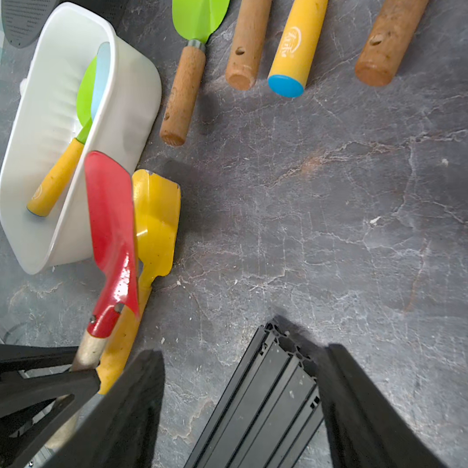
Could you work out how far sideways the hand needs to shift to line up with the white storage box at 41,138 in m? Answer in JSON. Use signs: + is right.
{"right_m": -0.248}
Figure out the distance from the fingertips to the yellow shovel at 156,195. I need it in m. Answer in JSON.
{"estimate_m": 0.183}
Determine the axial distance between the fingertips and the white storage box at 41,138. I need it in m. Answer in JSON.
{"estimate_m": 0.296}
